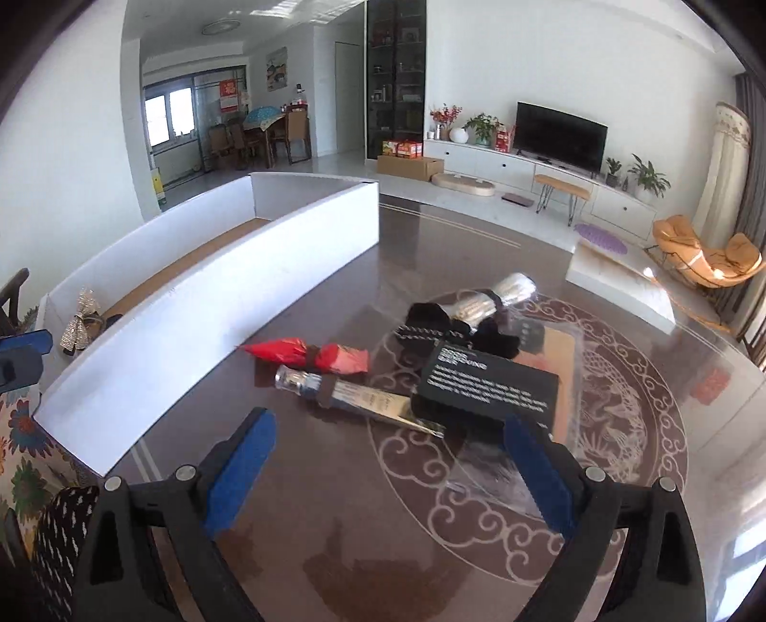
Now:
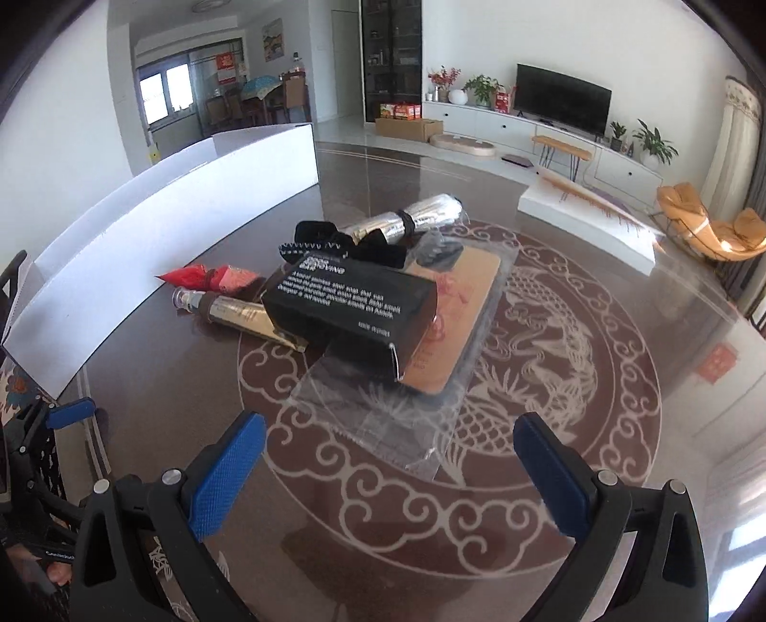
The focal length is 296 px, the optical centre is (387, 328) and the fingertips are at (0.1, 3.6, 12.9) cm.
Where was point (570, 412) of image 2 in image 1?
[634, 459]
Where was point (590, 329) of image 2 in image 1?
[637, 392]
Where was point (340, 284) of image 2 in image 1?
[488, 380]
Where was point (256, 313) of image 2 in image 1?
[388, 401]
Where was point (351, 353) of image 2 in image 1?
[495, 438]
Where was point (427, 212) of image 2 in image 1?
[511, 294]
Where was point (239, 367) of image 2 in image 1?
[379, 455]
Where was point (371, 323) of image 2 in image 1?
[535, 419]
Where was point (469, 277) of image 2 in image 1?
[557, 359]
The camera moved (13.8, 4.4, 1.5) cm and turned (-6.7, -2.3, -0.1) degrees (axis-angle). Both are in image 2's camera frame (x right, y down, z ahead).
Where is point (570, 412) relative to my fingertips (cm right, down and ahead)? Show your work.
Match in image 1: (634, 459)
Lens distortion: too large to triangulate
Depth ≈ 16.0 cm
Right of the camera ≈ 12.0 cm
Down from the camera ≈ 5.5 cm
From the fingertips = (right, down, depth) - fingertips = (12.0, 5.5, 16.0) - (0.1, 3.6, 12.9) = (11.9, 1.9, 3.1) cm
Between the fingers? no
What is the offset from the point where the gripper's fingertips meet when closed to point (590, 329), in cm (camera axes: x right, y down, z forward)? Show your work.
Match in image 1: (637, 392)
Lens distortion: too large to triangulate
Depth ≈ 20.5 cm
Right of the camera ≈ 17.0 cm
Down from the camera ≈ 0.1 cm
From the fingertips = (right, down, depth) - fingertips = (17.0, 0.1, 20.5) - (0.1, 3.6, 12.9) = (16.9, -3.5, 7.6) cm
Between the fingers? no
